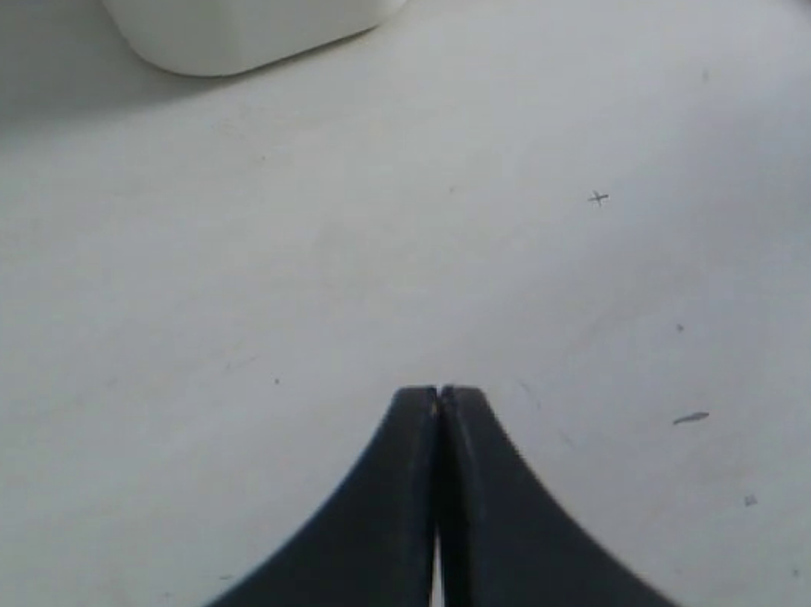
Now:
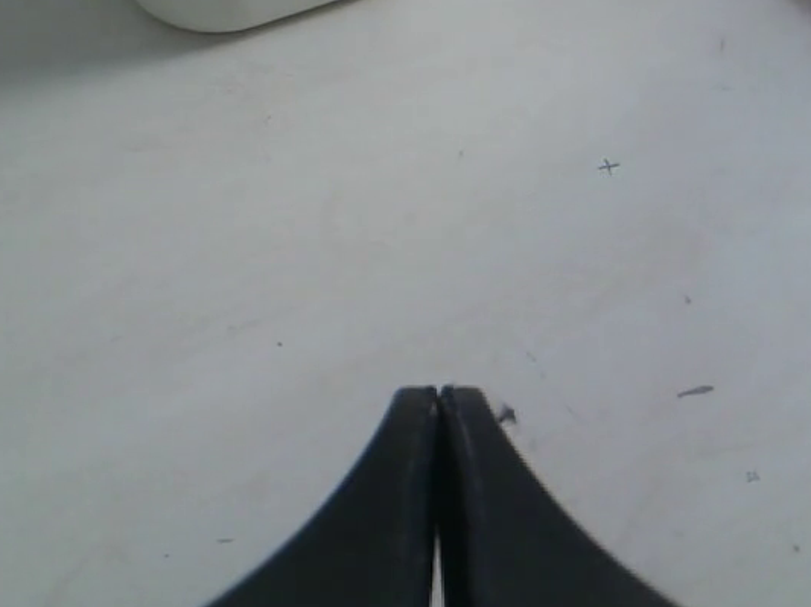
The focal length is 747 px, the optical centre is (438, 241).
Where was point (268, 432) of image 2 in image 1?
[266, 470]
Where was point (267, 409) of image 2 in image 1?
[264, 447]
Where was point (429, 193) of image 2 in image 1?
[422, 228]
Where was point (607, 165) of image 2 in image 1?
[597, 196]
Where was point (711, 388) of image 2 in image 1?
[706, 415]
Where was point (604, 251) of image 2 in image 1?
[596, 281]
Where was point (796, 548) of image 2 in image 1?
[796, 572]
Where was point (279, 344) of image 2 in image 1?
[276, 381]
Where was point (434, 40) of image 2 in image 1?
[424, 78]
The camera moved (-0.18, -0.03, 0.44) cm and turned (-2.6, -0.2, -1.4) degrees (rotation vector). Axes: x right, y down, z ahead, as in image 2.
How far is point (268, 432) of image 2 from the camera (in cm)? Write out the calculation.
In image 1: (266, 470)
Lens distortion: small
Corrected for the turn = (266, 470) rotated by (2.6, 0.2, 1.4) degrees = (266, 429)
Parallax in y = 429 - 432 = -3 px, too small to triangulate
Depth by eye ≈ 24.3 cm
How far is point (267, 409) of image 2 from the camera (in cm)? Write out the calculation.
In image 1: (264, 447)
Lens distortion: small
Corrected for the turn = (264, 447) rotated by (2.6, 0.2, 1.4) degrees = (264, 407)
Parallax in x = 264 - 267 = -3 px, too small to triangulate
Depth by eye ≈ 24.7 cm
